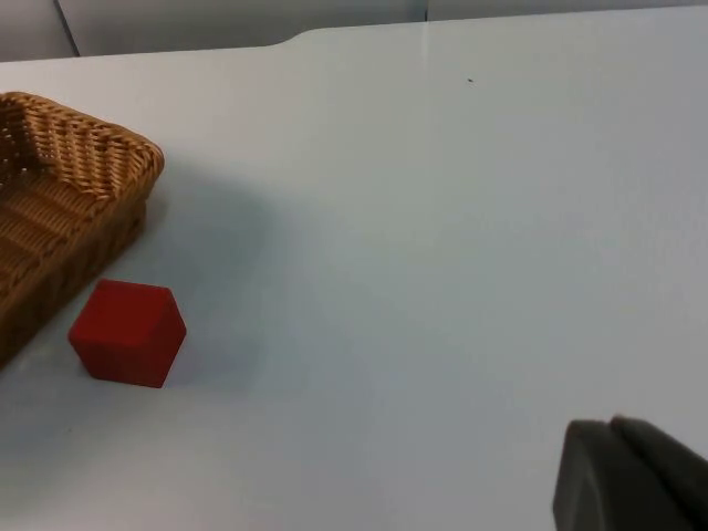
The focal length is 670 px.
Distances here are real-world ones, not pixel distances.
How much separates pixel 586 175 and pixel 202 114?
0.356 metres

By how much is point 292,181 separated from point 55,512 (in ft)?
1.023

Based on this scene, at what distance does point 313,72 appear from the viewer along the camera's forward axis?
0.686 metres

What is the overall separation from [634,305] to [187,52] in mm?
516

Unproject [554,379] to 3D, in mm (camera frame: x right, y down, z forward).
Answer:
(132, 62, 442)

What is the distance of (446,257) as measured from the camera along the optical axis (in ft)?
1.694

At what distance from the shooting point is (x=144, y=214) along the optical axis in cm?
53.1

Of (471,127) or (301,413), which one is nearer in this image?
(301,413)

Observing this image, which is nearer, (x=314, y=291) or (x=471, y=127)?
(x=314, y=291)

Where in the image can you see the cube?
(128, 332)

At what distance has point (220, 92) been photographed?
2.198 ft

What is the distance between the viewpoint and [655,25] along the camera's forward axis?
2.332 feet

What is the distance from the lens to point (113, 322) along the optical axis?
0.426m

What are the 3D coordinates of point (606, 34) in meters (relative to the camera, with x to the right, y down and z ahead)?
(0.263, -0.259, 0.704)

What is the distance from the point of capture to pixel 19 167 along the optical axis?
592mm

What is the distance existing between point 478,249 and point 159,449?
10.67 inches

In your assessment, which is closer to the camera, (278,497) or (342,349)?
(278,497)

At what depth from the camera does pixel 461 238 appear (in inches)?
20.79
